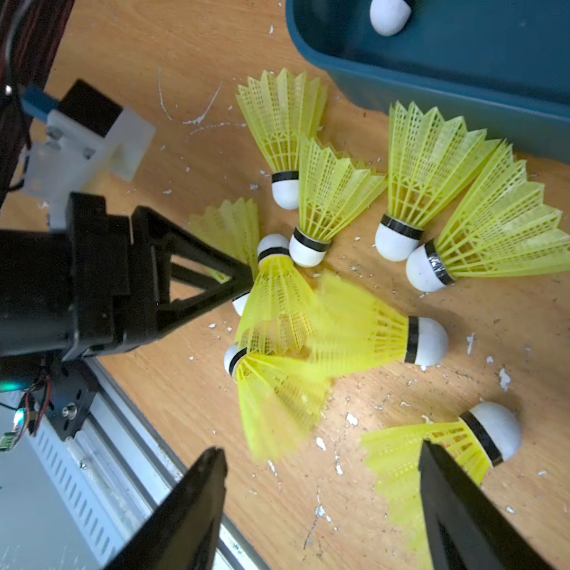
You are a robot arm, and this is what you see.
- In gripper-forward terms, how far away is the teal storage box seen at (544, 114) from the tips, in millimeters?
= 89
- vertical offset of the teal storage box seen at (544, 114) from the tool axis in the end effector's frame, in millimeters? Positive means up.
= 87
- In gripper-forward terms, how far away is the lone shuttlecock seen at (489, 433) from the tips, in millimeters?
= 50
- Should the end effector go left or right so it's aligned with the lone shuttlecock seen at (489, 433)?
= right
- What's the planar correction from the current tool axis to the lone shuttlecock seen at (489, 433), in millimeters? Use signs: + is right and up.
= [88, -46]
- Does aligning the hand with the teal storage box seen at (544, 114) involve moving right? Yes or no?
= Yes
